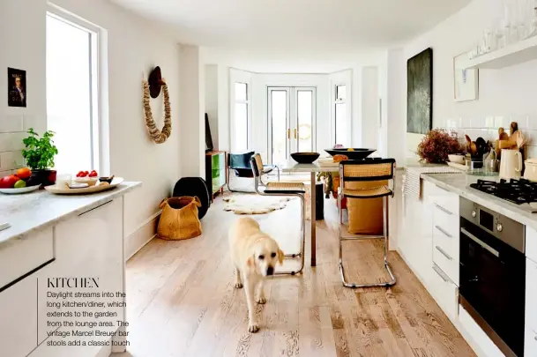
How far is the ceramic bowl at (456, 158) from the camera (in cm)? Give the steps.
Endpoints: (448, 159), (464, 159)
Actual size: about 13.9 cm
Apparent size = 464 - 448 = 16 px
Focal length: about 480 px
Distance from the camera = focal length * actual size / apparent size = 480 * 13.9 / 16 = 417.0 cm
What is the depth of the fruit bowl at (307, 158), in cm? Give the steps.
Endpoints: (290, 155), (319, 155)
Actual size: about 26.9 cm
Apparent size = 319 - 290 = 29 px
Distance from the camera = focal length * actual size / apparent size = 480 * 26.9 / 29 = 445.2 cm
